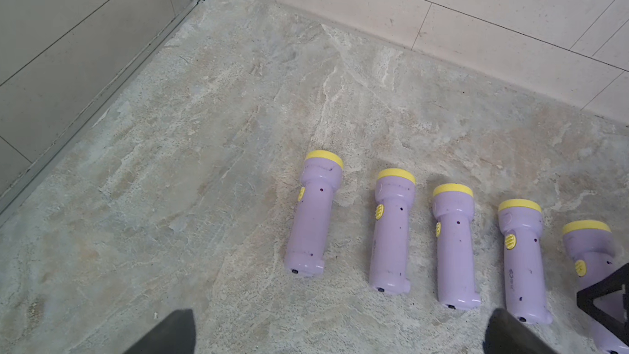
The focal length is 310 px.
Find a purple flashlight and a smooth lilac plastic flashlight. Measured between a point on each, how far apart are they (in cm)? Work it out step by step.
Purple flashlight: pixel (452, 196), depth ≈ 34.0 cm
Smooth lilac plastic flashlight: pixel (322, 168), depth ≈ 32.6 cm
Offset in the image plane ≈ 14.8 cm
Depth offset = 34.0 − 32.6 = 1.4 cm
Straight-line distance = √(offset in the image plane² + depth offset²) = √(14.8² + 1.4²) = 14.9 cm
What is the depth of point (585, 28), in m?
0.466
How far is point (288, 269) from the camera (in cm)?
30.4
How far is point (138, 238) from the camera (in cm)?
29.5
